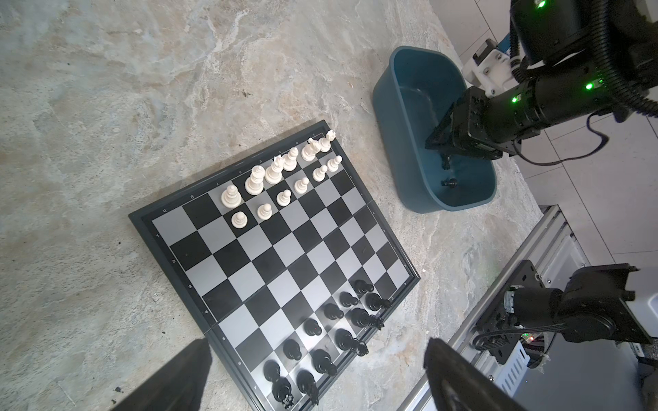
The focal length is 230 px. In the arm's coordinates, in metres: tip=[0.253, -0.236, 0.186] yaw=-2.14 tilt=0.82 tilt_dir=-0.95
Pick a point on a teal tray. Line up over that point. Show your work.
Teal tray: at (399, 124)
Going straight down, the gripper lands at: (256, 315)
Error right in the picture ≈ 0.181 m
Error up in the picture ≈ 0.239 m
Picture right, in the arm's axes = (cos(yaw), sin(yaw)) = (cos(-2.14), sin(-2.14)) = (-0.539, -0.842)
Picture up, in the arm's axes = (-sin(yaw), cos(yaw)) = (0.842, -0.539)
Move = error right · picture right + error up · picture up = 0.181 · (-0.539, -0.842) + 0.239 · (0.842, -0.539) = (0.104, -0.281) m
Target = tip + move = (0.253, -0.236) + (0.104, -0.281) = (0.357, -0.517) m
Distance to move = √(0.104² + (-0.281)²) = 0.300 m
Lined up to begin with (within 0.02 m)? 0.300 ≥ 0.02, so no
